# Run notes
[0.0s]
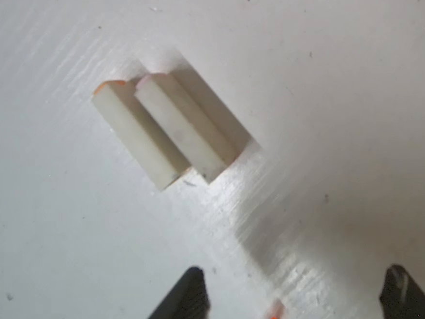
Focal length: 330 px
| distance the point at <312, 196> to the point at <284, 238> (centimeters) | 1.8 |
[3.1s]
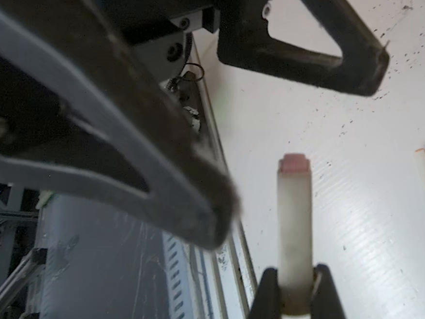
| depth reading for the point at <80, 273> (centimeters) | 64.2 |
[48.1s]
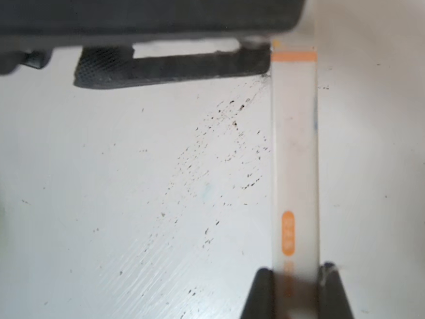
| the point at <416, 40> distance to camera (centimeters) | 21.4 |
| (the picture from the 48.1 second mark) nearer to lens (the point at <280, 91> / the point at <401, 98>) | point at <280, 91> |
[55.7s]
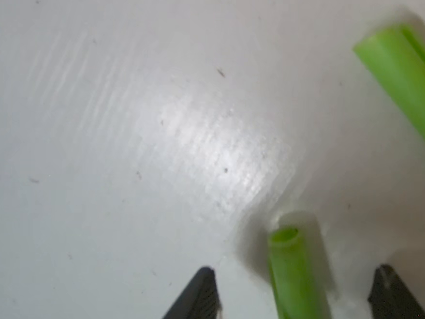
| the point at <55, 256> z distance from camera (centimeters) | 15.4 |
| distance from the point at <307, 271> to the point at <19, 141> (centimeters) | 11.6 |
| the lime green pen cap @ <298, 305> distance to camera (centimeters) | 10.1 |
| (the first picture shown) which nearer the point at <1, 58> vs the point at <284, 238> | point at <284, 238> |
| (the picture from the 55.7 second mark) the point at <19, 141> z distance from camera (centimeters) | 14.6 |
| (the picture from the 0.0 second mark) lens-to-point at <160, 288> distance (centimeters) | 13.9 |
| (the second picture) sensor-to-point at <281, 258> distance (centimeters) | 8.6 |
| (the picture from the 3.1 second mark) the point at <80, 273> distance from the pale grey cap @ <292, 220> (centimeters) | 62.1 |
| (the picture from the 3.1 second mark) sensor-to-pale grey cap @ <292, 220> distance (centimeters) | 8.3 |
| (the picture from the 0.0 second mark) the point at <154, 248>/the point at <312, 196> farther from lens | point at <154, 248> |
